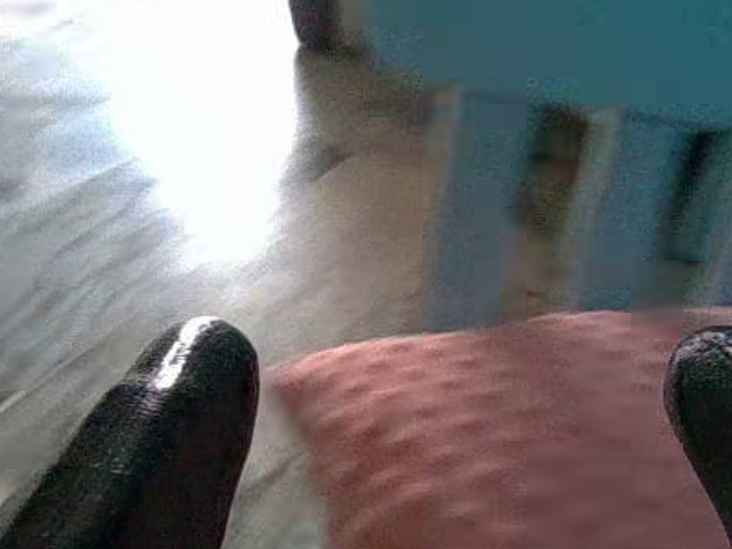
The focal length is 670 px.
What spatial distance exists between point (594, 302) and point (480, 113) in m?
0.134

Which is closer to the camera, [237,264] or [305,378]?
[305,378]

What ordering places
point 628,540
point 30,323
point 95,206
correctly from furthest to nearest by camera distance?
1. point 95,206
2. point 30,323
3. point 628,540

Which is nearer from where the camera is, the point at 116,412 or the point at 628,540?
the point at 116,412

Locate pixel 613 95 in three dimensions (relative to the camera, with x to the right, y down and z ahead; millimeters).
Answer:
(135, -97, 355)

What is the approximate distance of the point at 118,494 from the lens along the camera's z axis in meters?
0.065

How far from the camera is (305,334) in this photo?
0.887 m

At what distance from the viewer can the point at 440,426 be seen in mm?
261

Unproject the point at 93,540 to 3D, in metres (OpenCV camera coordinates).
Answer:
(-0.025, 0.024, 0.062)

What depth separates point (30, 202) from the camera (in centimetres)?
111.1

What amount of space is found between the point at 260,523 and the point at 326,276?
0.413 m

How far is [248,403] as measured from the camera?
98mm

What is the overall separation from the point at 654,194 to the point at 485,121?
109mm

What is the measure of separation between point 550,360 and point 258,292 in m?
0.709

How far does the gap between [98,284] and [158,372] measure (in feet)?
3.066

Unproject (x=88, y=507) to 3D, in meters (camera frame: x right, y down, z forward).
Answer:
(-0.026, 0.022, 0.063)

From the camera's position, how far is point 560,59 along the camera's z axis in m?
0.347

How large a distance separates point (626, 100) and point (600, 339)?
0.467 ft

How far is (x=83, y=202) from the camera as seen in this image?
1123 millimetres

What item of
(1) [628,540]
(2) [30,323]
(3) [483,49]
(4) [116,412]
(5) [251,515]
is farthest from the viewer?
(2) [30,323]

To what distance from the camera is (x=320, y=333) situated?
0.891 metres

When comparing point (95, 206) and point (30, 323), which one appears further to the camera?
point (95, 206)

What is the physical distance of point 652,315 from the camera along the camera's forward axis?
1.047ft
